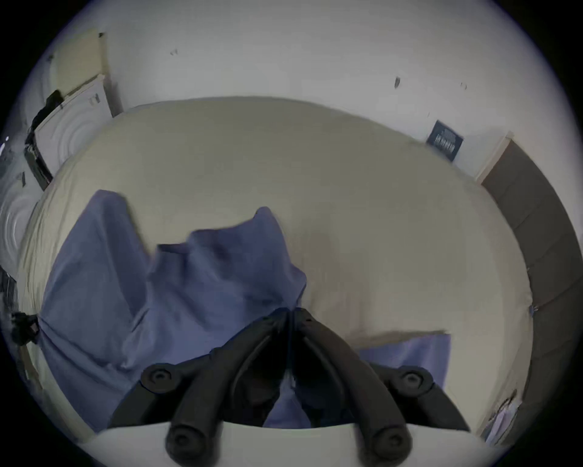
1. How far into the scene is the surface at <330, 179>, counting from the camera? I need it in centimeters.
Roughly 24.3 cm
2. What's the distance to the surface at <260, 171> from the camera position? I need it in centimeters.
Roughly 23.2 cm
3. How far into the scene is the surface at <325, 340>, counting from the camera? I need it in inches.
Roughly 2.7 in
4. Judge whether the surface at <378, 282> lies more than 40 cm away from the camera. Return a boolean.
False
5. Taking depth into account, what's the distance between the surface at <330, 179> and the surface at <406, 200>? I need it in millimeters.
Roughly 139 mm
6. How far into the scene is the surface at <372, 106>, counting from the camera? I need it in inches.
Roughly 20.1 in
